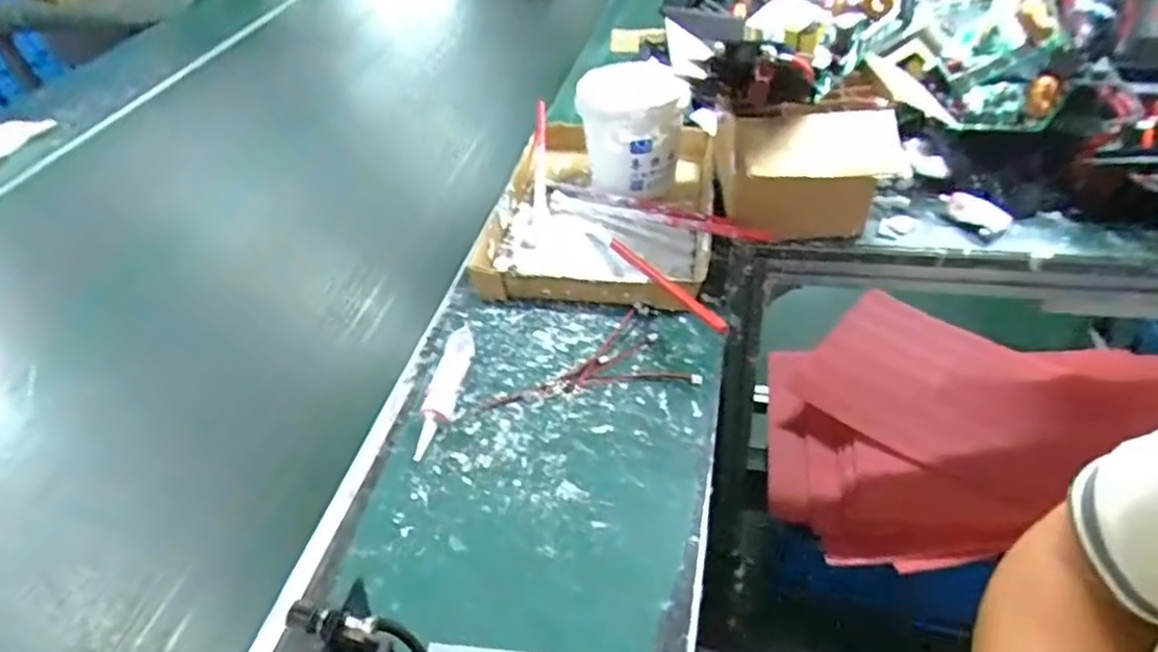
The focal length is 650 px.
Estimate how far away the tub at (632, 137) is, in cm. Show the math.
Endpoints: (635, 61), (635, 198)
Real size ≈ 16.2 cm
Size in pixels = 198 − 61 = 137 px
Depth = focal length × real size ÷ size in pixels = 650 × 16.2 ÷ 137 = 76.9 cm
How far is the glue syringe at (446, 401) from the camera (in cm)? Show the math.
Endpoints: (463, 325), (421, 459)
Real size ≈ 12.5 cm
Size in pixels = √((463 − 421)² + (459 − 325)²) = 140 px
Depth = focal length × real size ÷ size in pixels = 650 × 12.5 ÷ 140 = 58.0 cm
